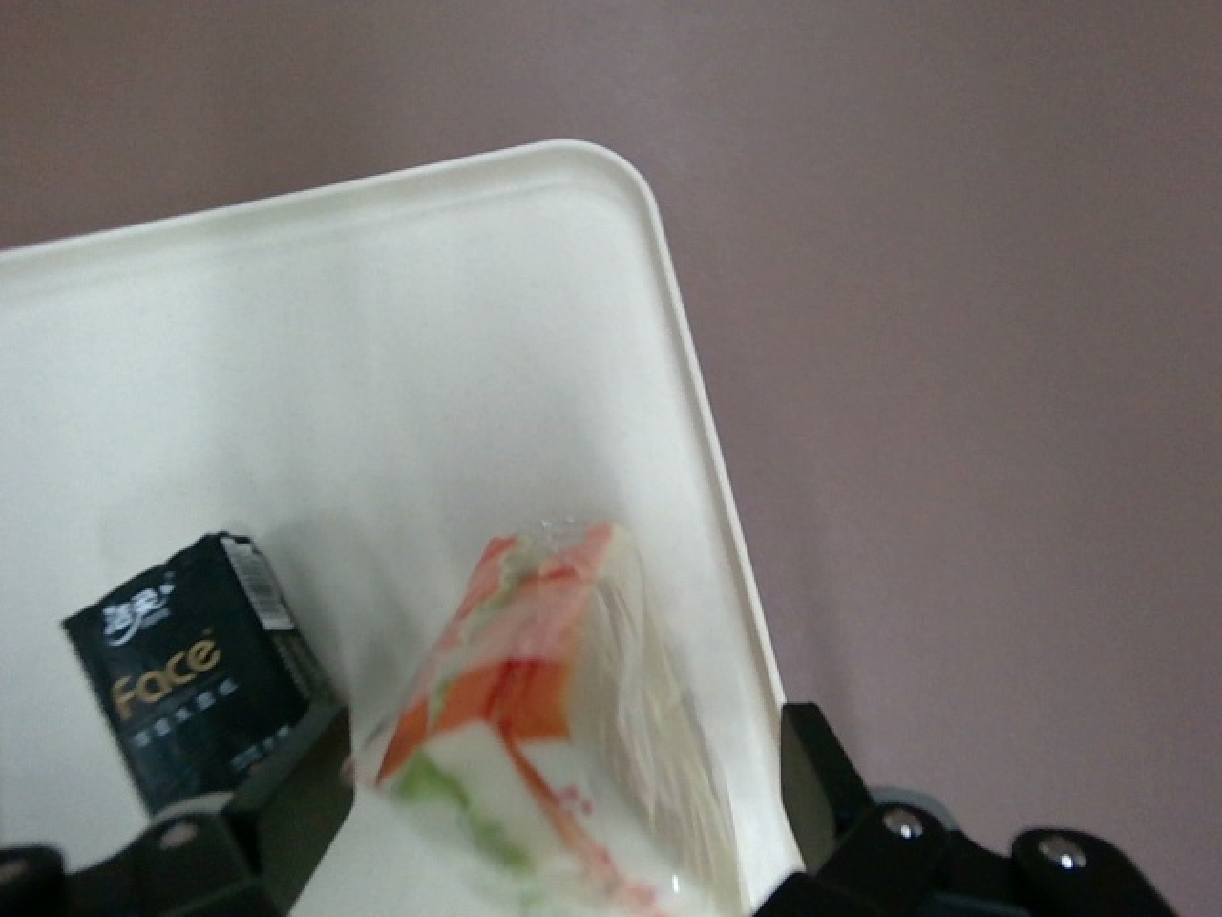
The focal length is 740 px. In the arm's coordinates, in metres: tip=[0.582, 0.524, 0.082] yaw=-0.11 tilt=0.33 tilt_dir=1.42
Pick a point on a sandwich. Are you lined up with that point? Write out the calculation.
Sandwich: pixel (535, 726)
Spot straight below the gripper: (574, 709)
Error right in the picture ~ -0.008 m
Error up in the picture ~ -0.003 m
Picture right, in the arm's axes = (cos(yaw), sin(yaw)) = (cos(-0.11), sin(-0.11)) = (0.994, -0.110)
Picture up, in the arm's axes = (-sin(yaw), cos(yaw)) = (0.110, 0.994)
Move = error right * picture right + error up * picture up = -0.008 * (0.994, -0.110) + (-0.003) * (0.110, 0.994) = (-0.008, -0.002) m
New position = tip + move = (0.582, 0.524) + (-0.008, -0.002) = (0.574, 0.522) m
Distance to move = sqrt((-0.008)**2 + (-0.002)**2) = 0.008 m
Lined up (within 0.02 m)? 0.008 < 0.02, so yes
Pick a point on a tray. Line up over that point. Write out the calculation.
Tray: pixel (382, 381)
Spot straight below the gripper: (574, 709)
Error right in the picture ~ -0.073 m
Error up in the picture ~ 0.104 m
Picture right, in the arm's axes = (cos(yaw), sin(yaw)) = (cos(-0.11), sin(-0.11)) = (0.994, -0.110)
Picture up, in the arm's axes = (-sin(yaw), cos(yaw)) = (0.110, 0.994)
Move = error right * picture right + error up * picture up = -0.073 * (0.994, -0.110) + 0.104 * (0.110, 0.994) = (-0.061, 0.111) m
New position = tip + move = (0.582, 0.524) + (-0.061, 0.111) = (0.521, 0.635) m
Distance to move = sqrt((-0.061)**2 + 0.111**2) = 0.127 m
Lined up before the move (within 0.02 m)? 0.127 >= 0.02, so no
